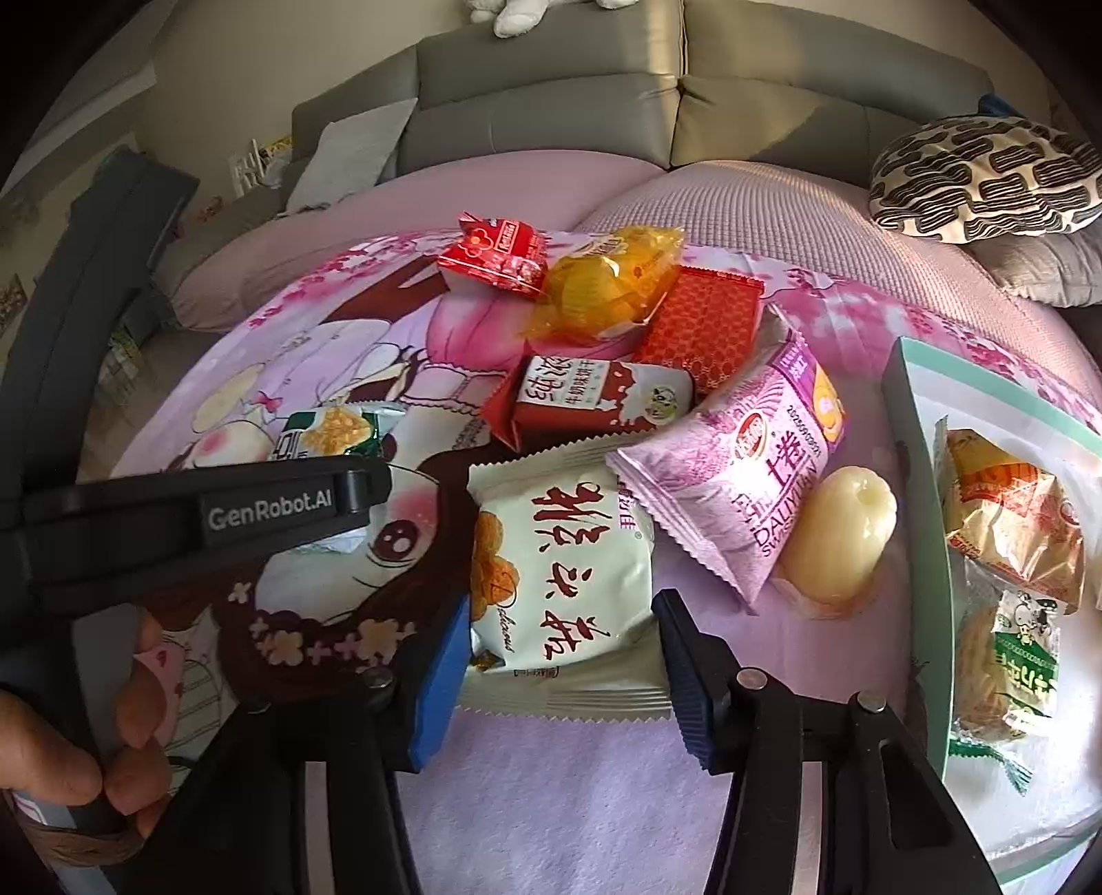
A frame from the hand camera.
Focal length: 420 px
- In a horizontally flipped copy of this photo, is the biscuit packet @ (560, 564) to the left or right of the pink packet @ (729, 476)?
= right
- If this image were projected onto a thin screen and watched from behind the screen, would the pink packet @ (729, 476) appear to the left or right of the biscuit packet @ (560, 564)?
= left
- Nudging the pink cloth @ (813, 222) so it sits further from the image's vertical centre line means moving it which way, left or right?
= right
